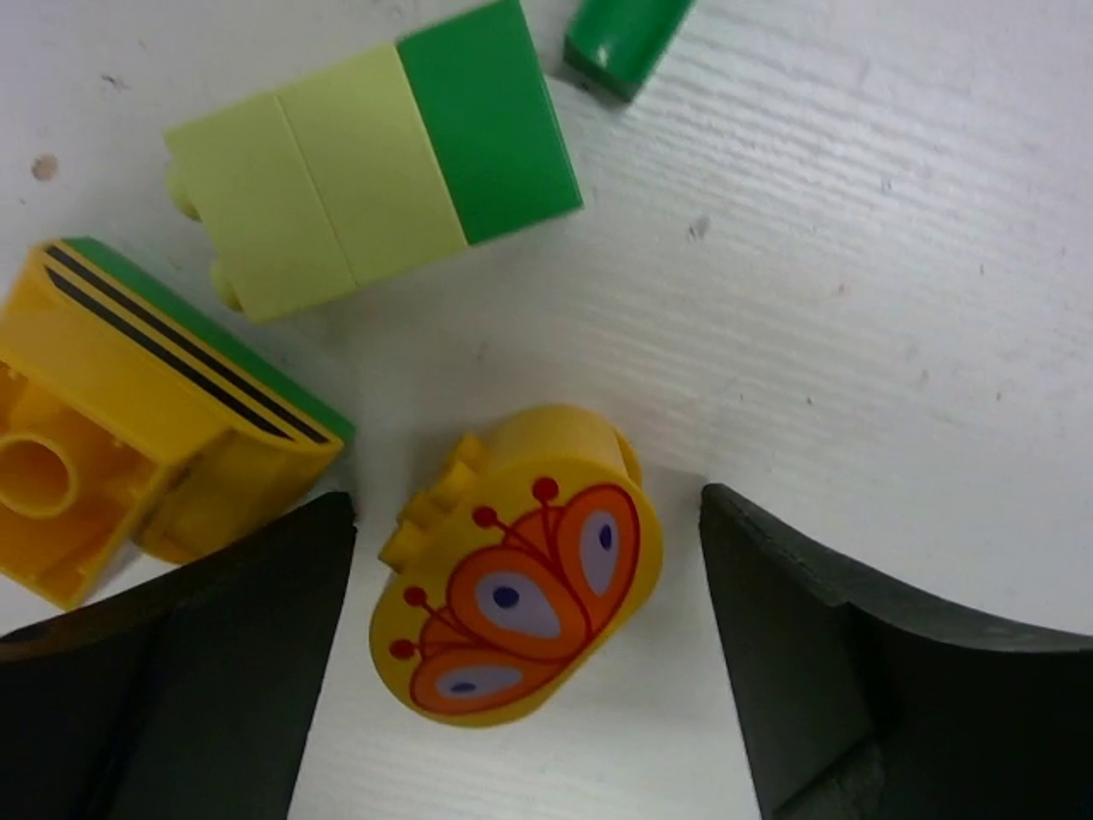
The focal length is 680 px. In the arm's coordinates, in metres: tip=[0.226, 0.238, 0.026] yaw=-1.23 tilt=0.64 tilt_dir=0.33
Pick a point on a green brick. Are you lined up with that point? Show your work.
Green brick: pixel (472, 67)
Where the gripper would land if it went straight down: (526, 502)
Gap right in the picture ≈ -0.005 m
Gap up in the picture ≈ 0.080 m
Picture right, in the arm's axes = (cos(yaw), sin(yaw)) = (cos(-1.23), sin(-1.23)) = (0.334, -0.942)
Picture up, in the arm's axes = (-sin(yaw), cos(yaw)) = (0.942, 0.334)
Move = gap right * picture right + gap up * picture up = -0.005 * (0.334, -0.942) + 0.080 * (0.942, 0.334) = (0.074, 0.031) m
Target = tip + move = (0.226, 0.238) + (0.074, 0.031) = (0.300, 0.269) m
Length of the move = sqrt(0.074^2 + 0.031^2) = 0.080 m
Lined up (within 0.02 m)? 0.080 >= 0.02, so no
